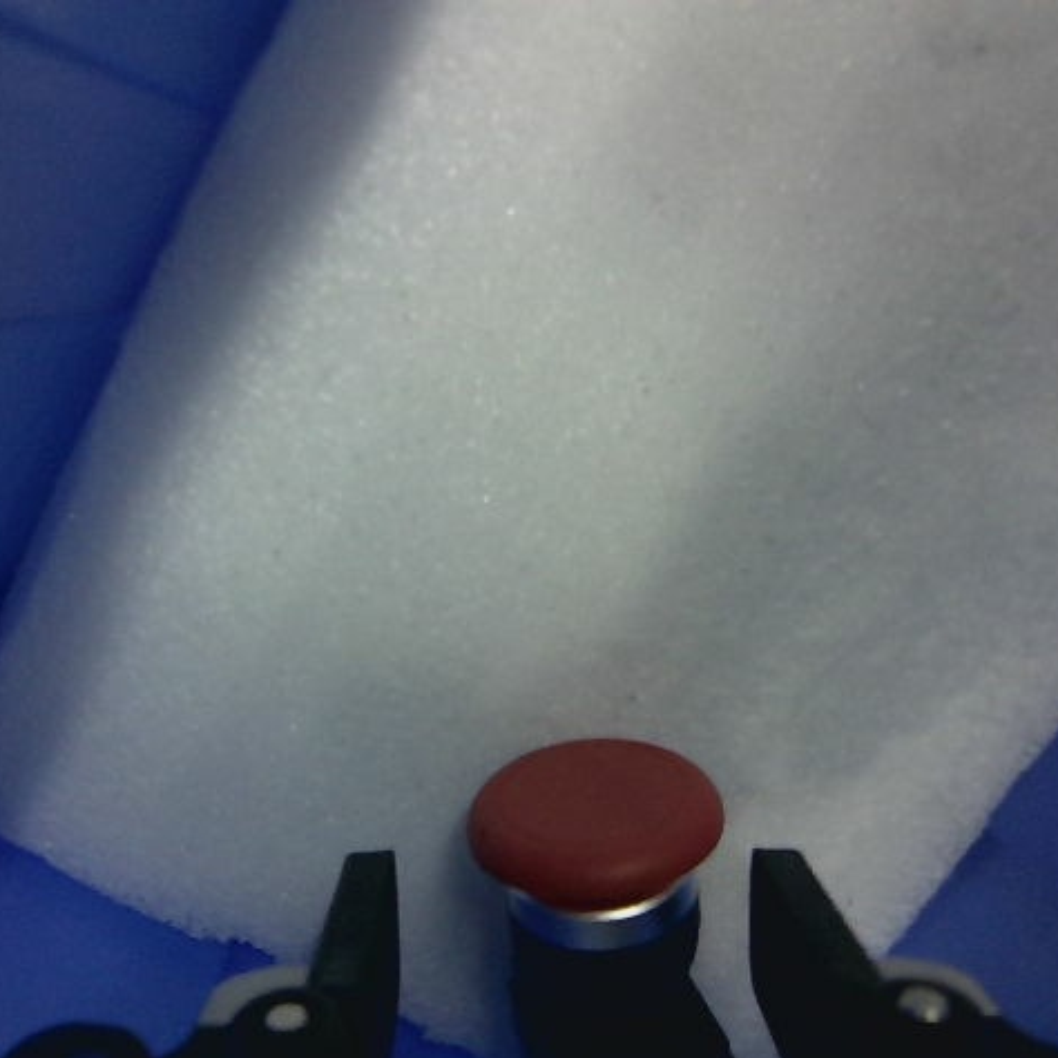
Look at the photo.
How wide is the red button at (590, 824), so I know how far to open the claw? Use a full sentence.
A grasp on the red button at (590, 824) requires a jaw opening of about 37 millimetres.
